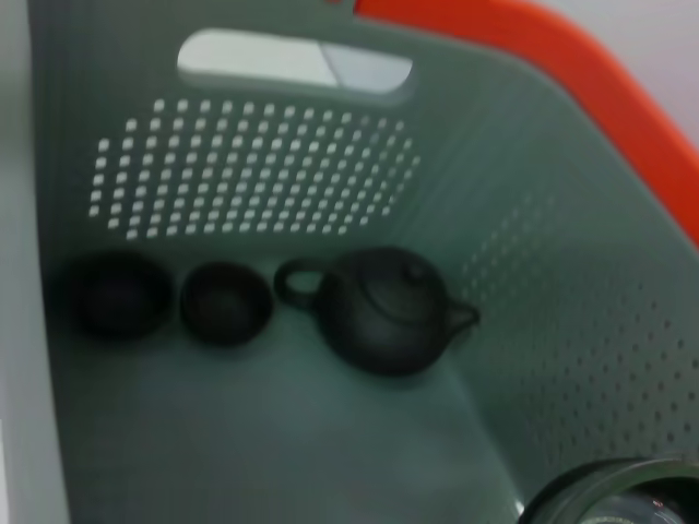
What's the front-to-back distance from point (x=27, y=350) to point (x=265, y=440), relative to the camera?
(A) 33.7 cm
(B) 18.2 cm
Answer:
B
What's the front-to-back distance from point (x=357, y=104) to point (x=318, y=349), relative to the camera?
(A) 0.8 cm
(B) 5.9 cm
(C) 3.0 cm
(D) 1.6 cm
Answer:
B
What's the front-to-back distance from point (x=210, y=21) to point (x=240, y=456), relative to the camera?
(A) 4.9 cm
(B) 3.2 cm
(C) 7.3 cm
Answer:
C
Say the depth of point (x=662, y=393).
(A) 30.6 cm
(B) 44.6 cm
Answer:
A
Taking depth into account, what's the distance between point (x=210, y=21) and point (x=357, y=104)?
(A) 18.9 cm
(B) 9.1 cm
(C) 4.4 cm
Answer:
B
